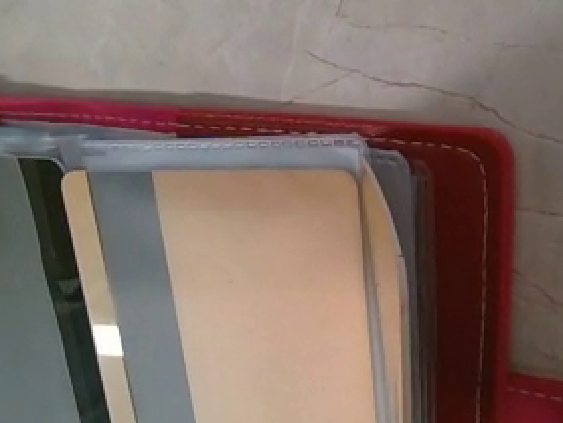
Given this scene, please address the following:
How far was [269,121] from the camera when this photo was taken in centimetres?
13.1

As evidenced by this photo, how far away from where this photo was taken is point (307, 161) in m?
0.123

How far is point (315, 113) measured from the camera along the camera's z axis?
0.127 m

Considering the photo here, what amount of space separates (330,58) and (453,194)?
0.029 metres

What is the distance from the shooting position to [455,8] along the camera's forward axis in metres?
0.109

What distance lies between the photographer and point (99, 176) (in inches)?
5.61

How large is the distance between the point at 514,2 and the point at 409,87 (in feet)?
0.067

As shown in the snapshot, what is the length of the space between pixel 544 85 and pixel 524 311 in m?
0.036

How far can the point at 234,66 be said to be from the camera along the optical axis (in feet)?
0.433

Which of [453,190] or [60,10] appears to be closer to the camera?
[453,190]

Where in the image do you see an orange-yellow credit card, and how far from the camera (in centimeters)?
[267,333], 13.6 centimeters

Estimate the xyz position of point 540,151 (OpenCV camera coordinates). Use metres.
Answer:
(0.038, -0.009, 0.109)

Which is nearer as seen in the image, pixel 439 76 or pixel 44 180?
pixel 439 76

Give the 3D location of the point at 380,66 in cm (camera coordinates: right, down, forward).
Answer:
(1.5, -2.2, 11.8)

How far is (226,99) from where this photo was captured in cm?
13.5

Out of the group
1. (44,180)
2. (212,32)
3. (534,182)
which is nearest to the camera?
(534,182)

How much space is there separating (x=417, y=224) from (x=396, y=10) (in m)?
0.033

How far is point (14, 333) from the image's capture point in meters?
0.171
